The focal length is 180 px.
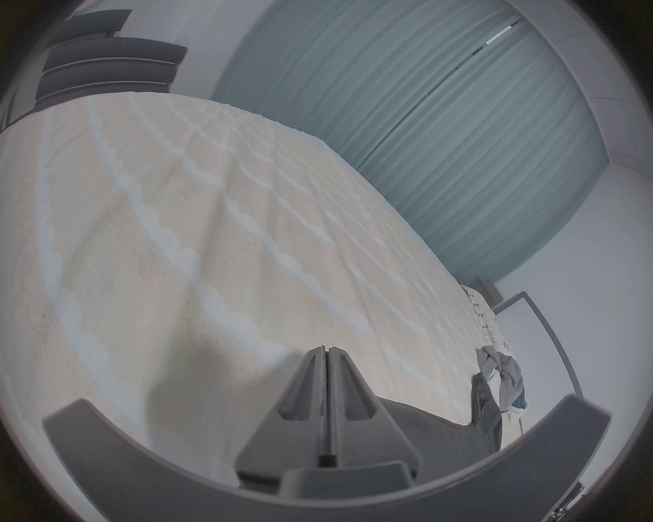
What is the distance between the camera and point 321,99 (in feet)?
3.357

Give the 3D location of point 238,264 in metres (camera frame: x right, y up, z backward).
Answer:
(-0.066, -0.002, -0.127)

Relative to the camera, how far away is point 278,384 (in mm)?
93

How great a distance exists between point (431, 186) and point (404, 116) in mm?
536

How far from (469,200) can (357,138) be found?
0.969 meters

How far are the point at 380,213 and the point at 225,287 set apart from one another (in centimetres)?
55.3

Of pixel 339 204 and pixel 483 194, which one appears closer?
pixel 339 204

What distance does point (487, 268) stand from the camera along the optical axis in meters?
1.338

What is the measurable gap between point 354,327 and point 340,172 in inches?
22.87

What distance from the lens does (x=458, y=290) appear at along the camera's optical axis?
35.81 inches

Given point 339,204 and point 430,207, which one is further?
point 430,207

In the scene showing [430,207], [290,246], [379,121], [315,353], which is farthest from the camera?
[430,207]

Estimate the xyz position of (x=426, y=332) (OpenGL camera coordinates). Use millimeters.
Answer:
(172, -121, -264)

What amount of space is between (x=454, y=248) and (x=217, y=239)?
5.600ft

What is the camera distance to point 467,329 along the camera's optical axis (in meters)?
0.521

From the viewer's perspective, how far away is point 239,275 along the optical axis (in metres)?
0.122

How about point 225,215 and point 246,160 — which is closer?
point 225,215

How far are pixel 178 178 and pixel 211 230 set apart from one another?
0.249ft

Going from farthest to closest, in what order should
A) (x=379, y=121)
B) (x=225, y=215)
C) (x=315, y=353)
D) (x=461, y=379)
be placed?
(x=379, y=121), (x=461, y=379), (x=225, y=215), (x=315, y=353)

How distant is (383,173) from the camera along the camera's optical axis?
1.189 metres

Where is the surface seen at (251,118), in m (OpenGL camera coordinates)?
(-0.213, 0.416, -0.403)

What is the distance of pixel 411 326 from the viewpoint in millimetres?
241

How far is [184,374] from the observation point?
0.213 feet
